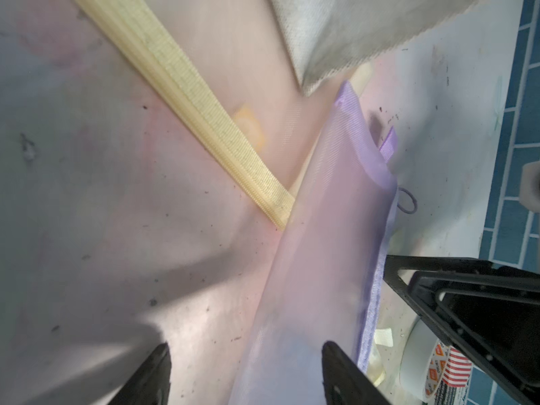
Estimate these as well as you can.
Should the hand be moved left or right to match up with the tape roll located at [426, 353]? Right.
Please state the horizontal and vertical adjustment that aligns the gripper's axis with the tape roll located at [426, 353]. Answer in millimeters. Right by 209 mm, down by 163 mm.
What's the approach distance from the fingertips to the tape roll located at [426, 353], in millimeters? 106 mm.
